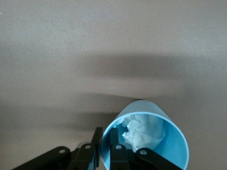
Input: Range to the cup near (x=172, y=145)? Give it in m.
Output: Around 0.164 m.
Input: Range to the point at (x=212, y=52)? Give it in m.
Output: Around 0.190 m.
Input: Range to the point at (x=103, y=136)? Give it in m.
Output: Around 0.137 m.
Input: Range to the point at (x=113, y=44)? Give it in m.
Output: Around 0.185 m.
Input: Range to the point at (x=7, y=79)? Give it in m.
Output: Around 0.193 m.
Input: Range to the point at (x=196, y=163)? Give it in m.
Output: Around 0.227 m.
